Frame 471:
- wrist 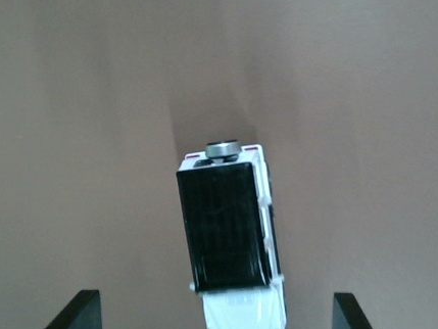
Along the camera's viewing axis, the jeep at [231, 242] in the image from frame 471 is 19.8 cm out.
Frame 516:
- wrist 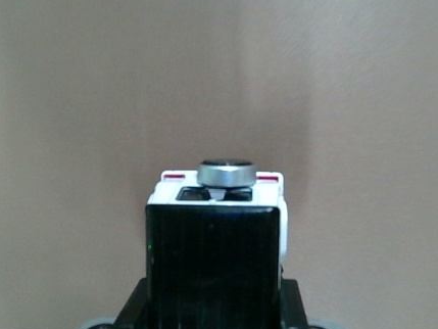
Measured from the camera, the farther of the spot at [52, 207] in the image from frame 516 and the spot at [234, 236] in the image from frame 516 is the spot at [52, 207] in the image from frame 516.
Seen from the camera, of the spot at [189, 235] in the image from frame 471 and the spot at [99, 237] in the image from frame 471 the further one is the spot at [99, 237] in the image from frame 471.
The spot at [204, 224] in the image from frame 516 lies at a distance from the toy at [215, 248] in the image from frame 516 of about 0.9 cm.
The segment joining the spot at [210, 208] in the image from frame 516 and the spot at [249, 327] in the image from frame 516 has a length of 4.1 cm.
